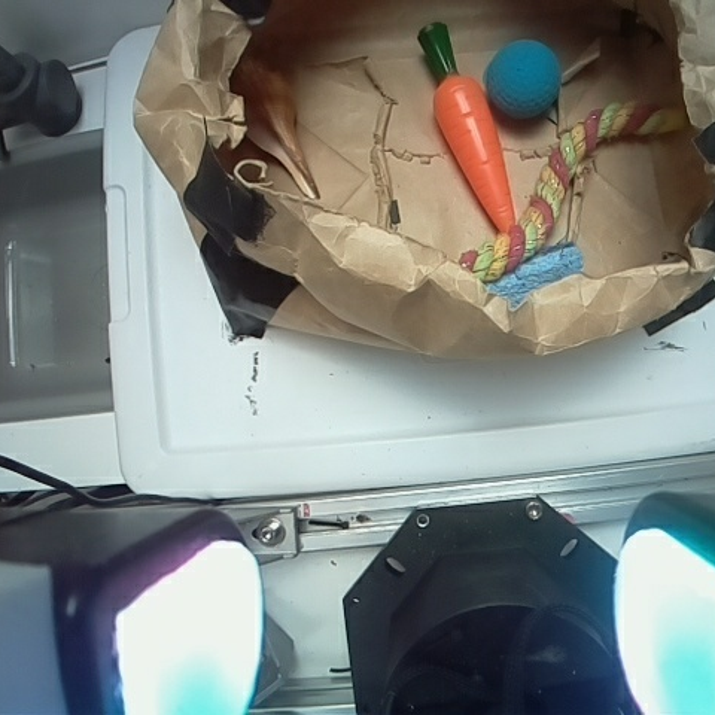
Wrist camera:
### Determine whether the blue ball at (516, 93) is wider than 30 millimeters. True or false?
True.

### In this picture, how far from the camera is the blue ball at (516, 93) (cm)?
Estimated at 26.7 centimeters.

